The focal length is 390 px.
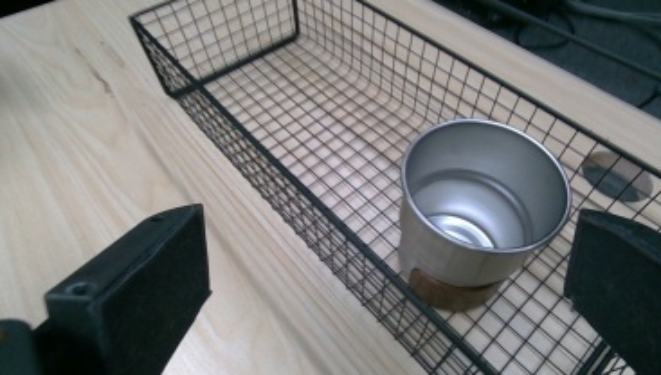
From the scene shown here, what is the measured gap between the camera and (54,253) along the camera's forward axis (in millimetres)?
267

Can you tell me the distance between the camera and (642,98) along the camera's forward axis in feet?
4.143

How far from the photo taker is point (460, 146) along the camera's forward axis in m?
0.210

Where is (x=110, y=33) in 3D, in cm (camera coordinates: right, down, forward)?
(-23.1, -16.2, 42.2)

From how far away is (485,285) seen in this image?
0.193 m

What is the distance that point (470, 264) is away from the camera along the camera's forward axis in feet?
0.566

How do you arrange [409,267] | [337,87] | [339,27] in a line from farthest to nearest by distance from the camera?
[339,27]
[337,87]
[409,267]

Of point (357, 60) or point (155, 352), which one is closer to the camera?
point (155, 352)

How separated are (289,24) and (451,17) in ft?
0.574

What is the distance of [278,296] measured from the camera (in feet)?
0.789

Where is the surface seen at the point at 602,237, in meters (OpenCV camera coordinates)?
(0.054, 0.010, 0.075)

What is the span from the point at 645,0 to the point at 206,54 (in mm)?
2011

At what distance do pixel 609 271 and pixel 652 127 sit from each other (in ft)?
1.067

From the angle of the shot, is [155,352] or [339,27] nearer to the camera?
[155,352]

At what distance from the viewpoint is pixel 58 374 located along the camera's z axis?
0.055 m

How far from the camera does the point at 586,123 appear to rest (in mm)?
316

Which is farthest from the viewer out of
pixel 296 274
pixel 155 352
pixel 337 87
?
pixel 337 87

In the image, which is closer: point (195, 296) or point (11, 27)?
point (195, 296)

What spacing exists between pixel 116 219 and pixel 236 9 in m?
0.271

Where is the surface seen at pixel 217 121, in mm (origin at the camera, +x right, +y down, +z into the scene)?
(-90, -52, 316)

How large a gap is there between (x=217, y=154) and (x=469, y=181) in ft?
0.634

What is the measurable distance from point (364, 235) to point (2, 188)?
0.894ft

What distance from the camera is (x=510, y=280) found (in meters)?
0.238
